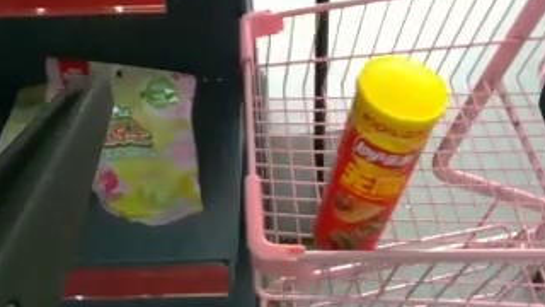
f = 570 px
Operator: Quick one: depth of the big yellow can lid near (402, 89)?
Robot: Somewhere near 41.9 centimeters.
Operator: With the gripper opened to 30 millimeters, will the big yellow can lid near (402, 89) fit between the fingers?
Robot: No.
